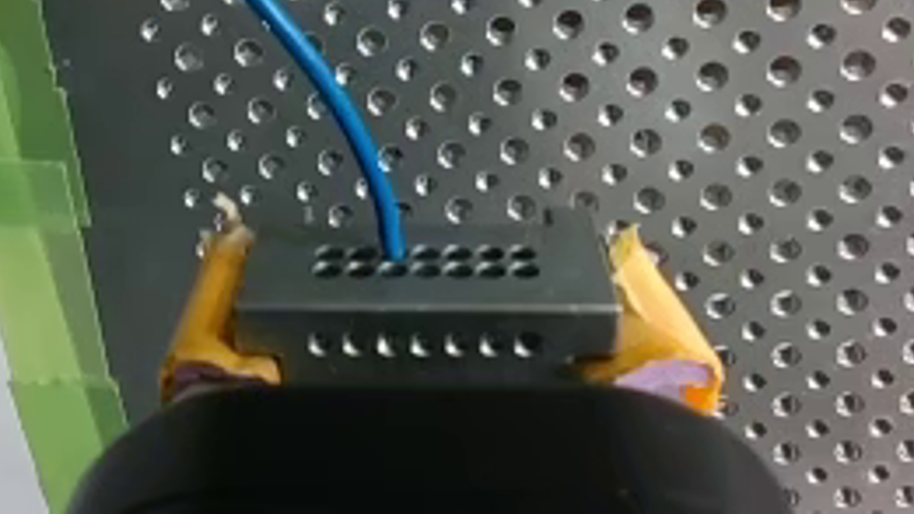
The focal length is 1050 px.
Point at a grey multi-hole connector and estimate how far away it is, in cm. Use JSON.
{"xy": [485, 312], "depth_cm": 11.0}
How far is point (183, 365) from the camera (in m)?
0.113
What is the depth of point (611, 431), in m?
0.079
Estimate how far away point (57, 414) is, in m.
0.406
